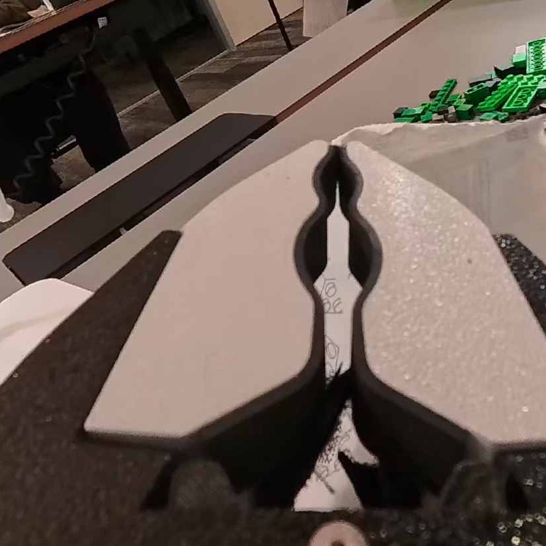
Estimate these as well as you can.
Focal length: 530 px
> Which of the white paper bag at (475,169) and the surface at (442,72) is at the front, depth-wise?
the white paper bag at (475,169)
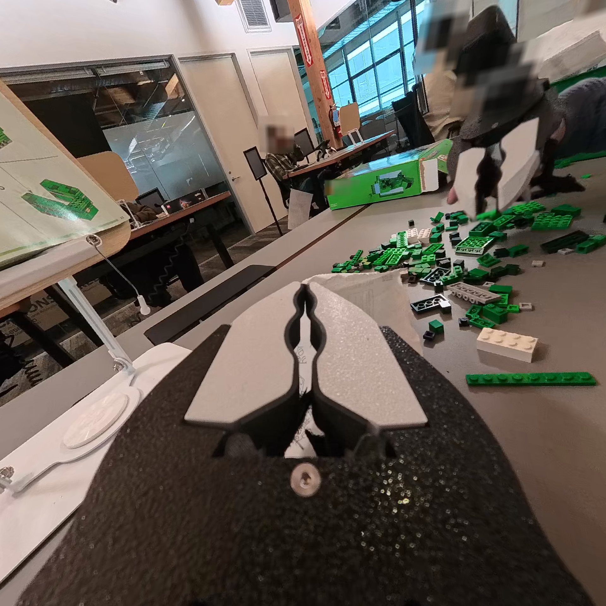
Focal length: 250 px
> Which of the white brick at (506,344) and the white stand at (98,331) is at the front, depth-wise?
the white brick
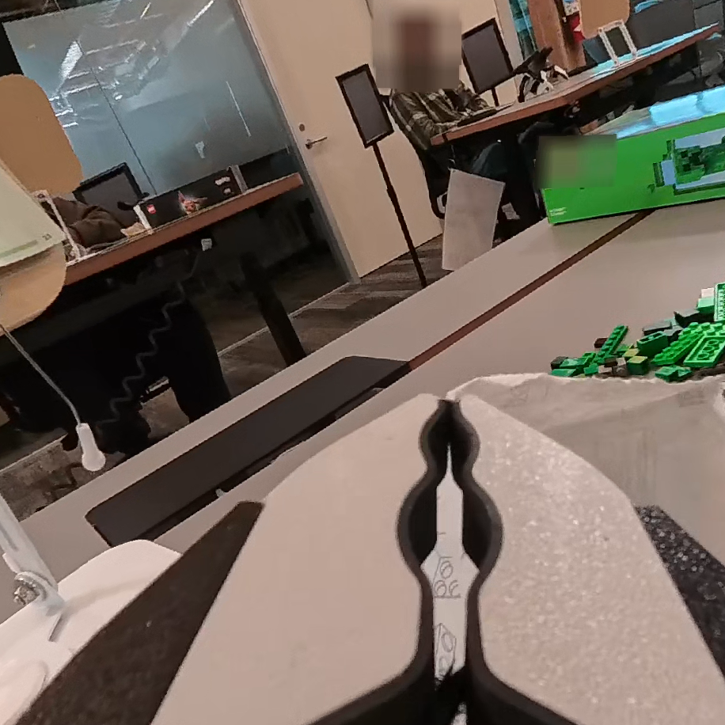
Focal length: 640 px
> Which of the surface at (282,224) and the white paper bag at (597,416) is at the front, depth-wise?
the white paper bag at (597,416)
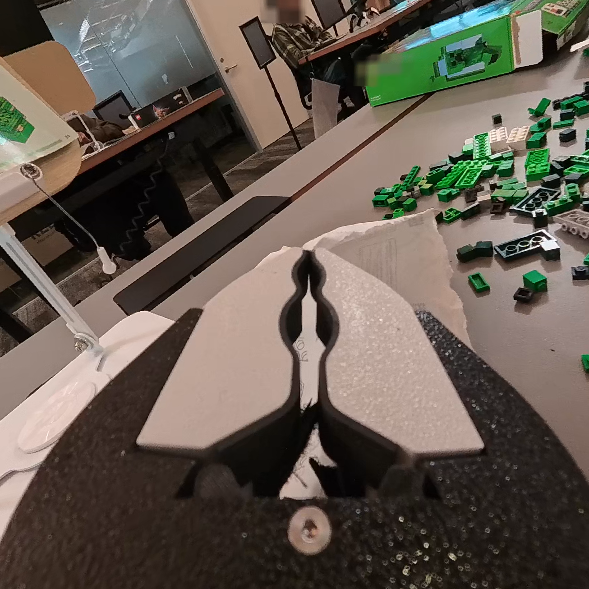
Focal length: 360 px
> Which of the surface at (108,265) and the green set box at (458,56) is at the front, depth-wise?
the green set box at (458,56)
